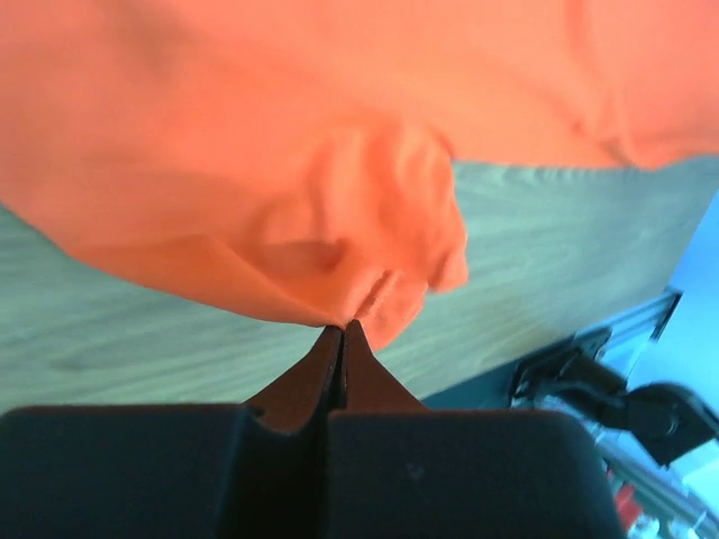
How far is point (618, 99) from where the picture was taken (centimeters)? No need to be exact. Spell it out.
Thirty-two centimetres
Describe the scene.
A dark gripper reaches in from the bottom edge, its pointed tips at the edge of a bunched orange cloth. The cloth lies across a pale grey-green surface with a wood-like grain. At the right, beyond the surface, there is a bright blue area and some black hardware.
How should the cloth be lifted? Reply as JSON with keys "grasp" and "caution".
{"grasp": "pinch a raised fold or the edge near the gripper tips", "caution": "lift slowly so the soft cloth doesn't slip or snag"}
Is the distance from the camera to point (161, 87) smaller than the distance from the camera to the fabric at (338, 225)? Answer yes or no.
Yes
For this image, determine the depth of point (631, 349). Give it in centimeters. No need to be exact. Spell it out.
Seventy centimetres
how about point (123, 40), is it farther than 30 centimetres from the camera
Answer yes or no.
No
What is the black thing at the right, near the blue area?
A black mechanical part, possibly a clamp or bracket
